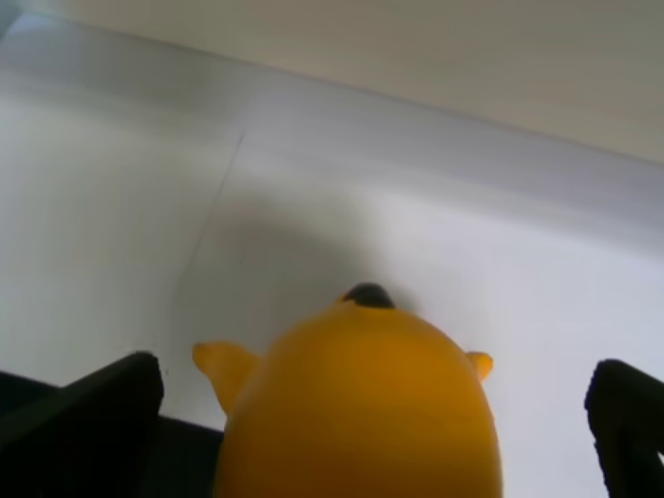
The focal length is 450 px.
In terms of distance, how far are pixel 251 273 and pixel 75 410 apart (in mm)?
146

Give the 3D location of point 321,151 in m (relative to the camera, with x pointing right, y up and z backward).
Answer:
(-0.005, 0.054, -0.249)

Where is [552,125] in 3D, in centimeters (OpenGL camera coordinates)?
(12.4, 7.0, -24.7)

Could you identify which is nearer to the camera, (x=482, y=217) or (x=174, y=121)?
(x=482, y=217)

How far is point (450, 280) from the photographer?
22.1 cm

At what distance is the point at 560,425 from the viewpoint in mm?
195

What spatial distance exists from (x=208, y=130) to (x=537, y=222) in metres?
0.19

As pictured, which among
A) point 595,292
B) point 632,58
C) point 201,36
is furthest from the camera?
point 201,36

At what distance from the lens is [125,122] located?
0.25 m

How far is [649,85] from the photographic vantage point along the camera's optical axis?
0.21 meters

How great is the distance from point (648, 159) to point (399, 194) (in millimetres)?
147

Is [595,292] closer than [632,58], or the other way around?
[632,58]

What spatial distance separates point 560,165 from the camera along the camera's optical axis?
0.815 ft

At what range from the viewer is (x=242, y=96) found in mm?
262

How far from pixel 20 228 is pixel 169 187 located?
0.07 m

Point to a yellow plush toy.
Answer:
[357,417]

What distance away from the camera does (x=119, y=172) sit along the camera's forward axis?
0.24 m

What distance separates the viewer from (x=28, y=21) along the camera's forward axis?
281 mm
